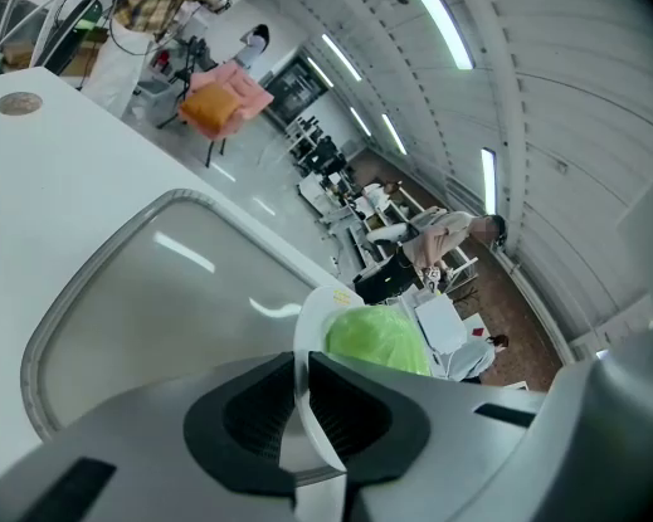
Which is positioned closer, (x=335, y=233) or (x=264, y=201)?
(x=264, y=201)

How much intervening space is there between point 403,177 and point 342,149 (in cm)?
197.3

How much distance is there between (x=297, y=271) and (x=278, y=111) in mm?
6061

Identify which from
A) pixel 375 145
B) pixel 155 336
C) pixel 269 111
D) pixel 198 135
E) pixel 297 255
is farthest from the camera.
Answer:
pixel 375 145

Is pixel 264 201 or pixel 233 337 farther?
pixel 264 201

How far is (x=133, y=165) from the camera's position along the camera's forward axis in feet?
0.43

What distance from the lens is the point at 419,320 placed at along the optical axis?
1.29 metres

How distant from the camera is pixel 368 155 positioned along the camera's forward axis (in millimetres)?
5432

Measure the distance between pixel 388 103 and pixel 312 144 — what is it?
2.24 m

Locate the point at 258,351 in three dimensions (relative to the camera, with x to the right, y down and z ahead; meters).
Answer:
(-0.063, 0.087, 0.164)

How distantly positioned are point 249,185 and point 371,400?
7.745 feet

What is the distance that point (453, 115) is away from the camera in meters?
2.35

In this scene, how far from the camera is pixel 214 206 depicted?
210mm

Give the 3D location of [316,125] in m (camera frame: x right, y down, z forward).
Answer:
(-0.189, -3.720, 4.547)

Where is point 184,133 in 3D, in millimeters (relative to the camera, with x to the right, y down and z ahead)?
(-1421, -1325, 1405)

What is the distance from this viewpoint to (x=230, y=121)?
1.25 metres

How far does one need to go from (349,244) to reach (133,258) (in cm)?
434.4

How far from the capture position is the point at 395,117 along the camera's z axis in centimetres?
419.0

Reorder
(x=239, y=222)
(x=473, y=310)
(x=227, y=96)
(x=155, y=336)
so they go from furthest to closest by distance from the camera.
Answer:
(x=473, y=310), (x=227, y=96), (x=239, y=222), (x=155, y=336)

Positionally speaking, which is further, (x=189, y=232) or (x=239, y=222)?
(x=239, y=222)

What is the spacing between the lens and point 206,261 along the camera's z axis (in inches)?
6.51

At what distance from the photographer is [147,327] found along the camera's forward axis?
0.09 m

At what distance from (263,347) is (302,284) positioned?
14.1 cm
